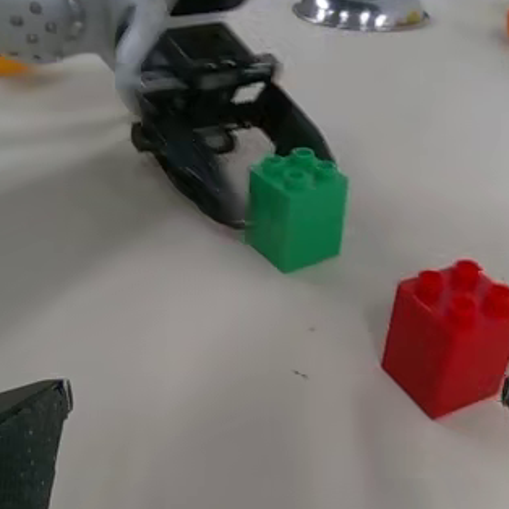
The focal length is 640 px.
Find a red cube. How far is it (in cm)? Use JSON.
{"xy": [453, 334], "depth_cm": 20.4}
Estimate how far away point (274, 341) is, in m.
0.255
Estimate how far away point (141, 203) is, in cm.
33.6
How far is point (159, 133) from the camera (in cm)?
32.1
